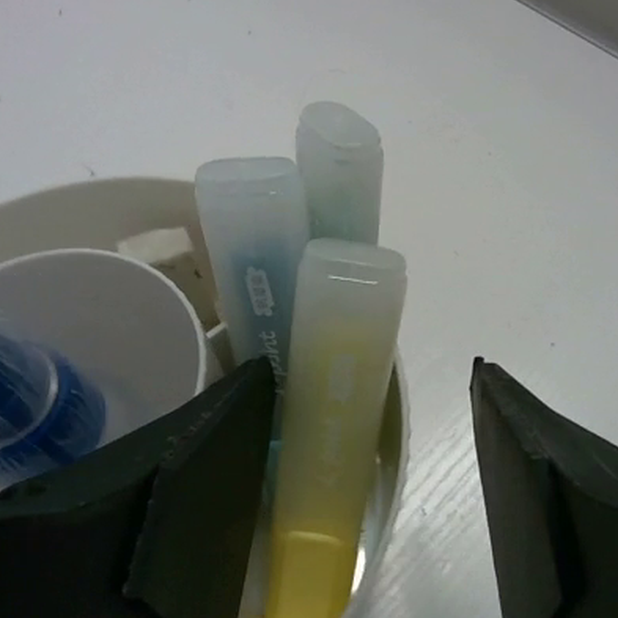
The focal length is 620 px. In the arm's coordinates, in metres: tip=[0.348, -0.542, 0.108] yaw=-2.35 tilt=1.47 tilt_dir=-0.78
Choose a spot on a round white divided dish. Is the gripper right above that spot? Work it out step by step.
Round white divided dish: pixel (71, 225)
Going straight down, the gripper lands at: (369, 377)
Offset right in the picture ≈ -0.085 m
Offset up in the picture ≈ 0.048 m
Picture right, in the arm's axes = (cos(yaw), sin(yaw)) = (cos(-2.35), sin(-2.35)) = (-0.703, -0.711)
Picture up, in the arm's axes = (-sin(yaw), cos(yaw)) = (0.711, -0.703)
Move = offset right × picture right + offset up × picture up = -0.085 × (-0.703, -0.711) + 0.048 × (0.711, -0.703) = (0.094, 0.027) m
Goal = tip + move = (0.348, -0.542) + (0.094, 0.027) = (0.442, -0.515) m
Length of the move = √(0.094² + 0.027²) = 0.098 m
Lined up (within 0.02 m)? 0.098 ≥ 0.02, so no
